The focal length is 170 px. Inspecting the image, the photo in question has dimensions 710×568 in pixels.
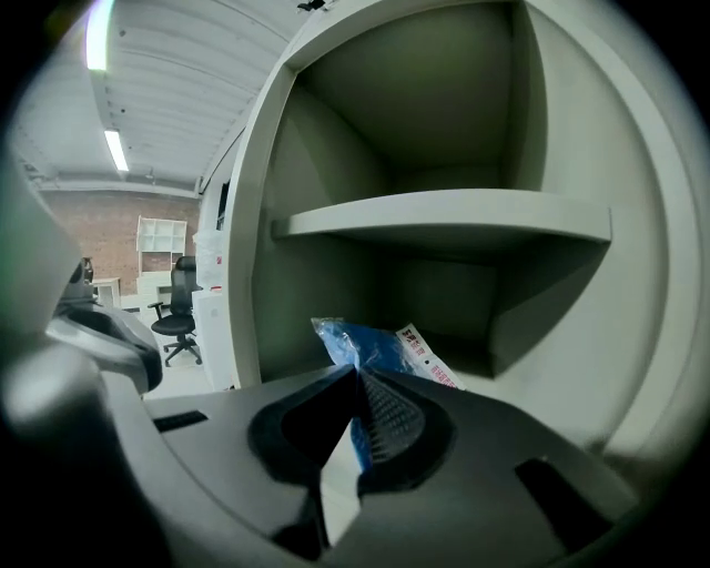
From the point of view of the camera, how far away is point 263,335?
0.19 m

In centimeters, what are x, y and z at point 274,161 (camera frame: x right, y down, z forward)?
(-10.2, -15.1, 16.7)

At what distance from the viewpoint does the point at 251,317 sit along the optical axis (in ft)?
0.50

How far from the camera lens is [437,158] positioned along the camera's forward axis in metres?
0.33

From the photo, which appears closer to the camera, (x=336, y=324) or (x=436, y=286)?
(x=336, y=324)

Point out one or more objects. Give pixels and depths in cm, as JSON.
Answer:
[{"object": "blue pkt", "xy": [372, 346], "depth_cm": 13.2}]

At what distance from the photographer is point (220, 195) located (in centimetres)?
246.6

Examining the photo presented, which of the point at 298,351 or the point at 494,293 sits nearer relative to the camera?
the point at 298,351

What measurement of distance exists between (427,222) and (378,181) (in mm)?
364

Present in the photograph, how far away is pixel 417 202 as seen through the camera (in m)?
0.10

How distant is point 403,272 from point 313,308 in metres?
0.30

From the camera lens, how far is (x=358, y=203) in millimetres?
117

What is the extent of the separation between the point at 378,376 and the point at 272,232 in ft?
0.62

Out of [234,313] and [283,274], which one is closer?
[234,313]

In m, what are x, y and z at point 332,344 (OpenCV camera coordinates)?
(-0.021, 0.048, 0.130)

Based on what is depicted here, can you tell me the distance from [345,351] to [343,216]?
104 millimetres

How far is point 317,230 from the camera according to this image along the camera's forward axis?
14.3cm

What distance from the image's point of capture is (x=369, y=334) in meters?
0.14
